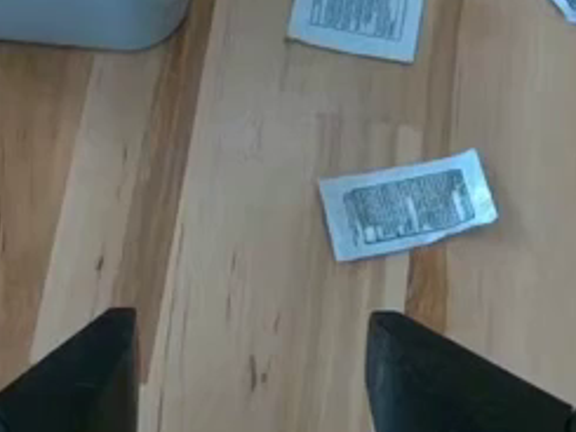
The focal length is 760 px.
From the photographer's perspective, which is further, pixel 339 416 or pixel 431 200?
pixel 431 200

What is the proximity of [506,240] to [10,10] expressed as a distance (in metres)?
0.20

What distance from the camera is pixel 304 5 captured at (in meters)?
0.31

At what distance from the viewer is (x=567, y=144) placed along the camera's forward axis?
305 mm

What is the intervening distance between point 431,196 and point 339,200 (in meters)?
0.03

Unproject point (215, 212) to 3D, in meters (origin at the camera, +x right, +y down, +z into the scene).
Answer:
(-0.028, -0.001, 0.287)

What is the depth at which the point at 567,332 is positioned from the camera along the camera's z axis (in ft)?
0.94

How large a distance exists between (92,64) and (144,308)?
100 mm

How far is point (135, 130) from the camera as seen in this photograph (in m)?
0.29

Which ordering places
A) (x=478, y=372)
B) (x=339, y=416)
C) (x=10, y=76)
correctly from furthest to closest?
(x=10, y=76) → (x=339, y=416) → (x=478, y=372)

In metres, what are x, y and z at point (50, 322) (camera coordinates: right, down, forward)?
(-0.087, 0.039, 0.271)

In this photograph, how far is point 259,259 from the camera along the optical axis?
0.28m

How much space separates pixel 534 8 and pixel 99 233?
19.5cm

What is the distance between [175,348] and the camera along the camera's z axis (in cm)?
27.3

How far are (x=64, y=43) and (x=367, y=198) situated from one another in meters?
0.13

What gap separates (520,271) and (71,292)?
0.17 metres

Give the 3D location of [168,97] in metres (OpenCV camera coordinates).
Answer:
(-0.048, -0.047, 0.297)

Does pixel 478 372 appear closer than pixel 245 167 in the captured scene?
Yes

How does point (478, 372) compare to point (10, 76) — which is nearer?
point (478, 372)

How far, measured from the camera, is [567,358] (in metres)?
0.28

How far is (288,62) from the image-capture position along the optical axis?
304 millimetres

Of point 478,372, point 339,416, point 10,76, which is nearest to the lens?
point 478,372

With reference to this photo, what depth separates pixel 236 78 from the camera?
0.30m
